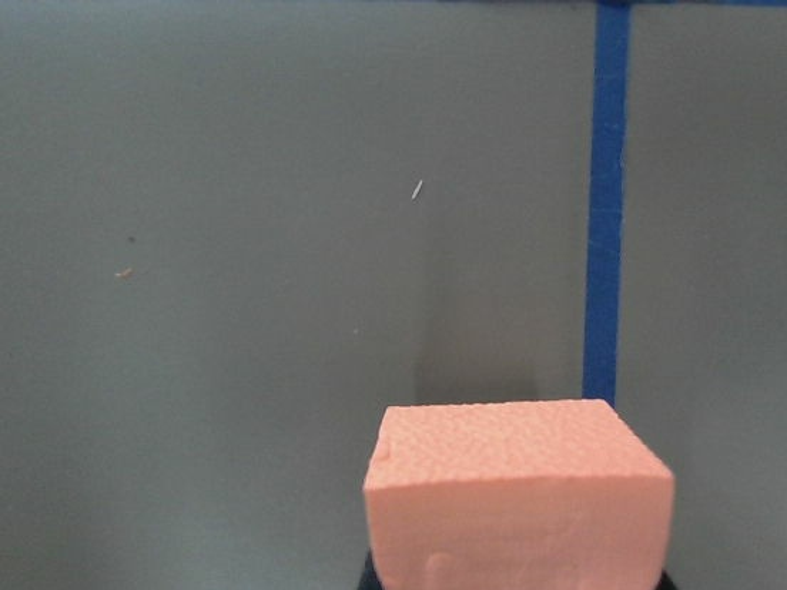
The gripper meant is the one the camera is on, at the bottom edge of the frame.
From the lens, the orange block @ [521, 516] is about thirteen centimetres away.
In the camera picture, the jaws need to travel toward the orange block @ [521, 516] by going up.
